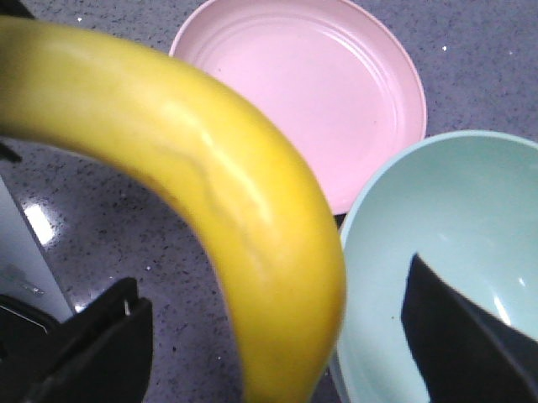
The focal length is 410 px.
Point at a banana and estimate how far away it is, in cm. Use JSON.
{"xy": [211, 184], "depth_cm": 10.3}
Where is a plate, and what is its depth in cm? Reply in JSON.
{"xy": [319, 93], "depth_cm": 33.5}
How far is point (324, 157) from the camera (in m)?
0.315
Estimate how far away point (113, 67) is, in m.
0.114
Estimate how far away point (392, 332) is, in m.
0.273
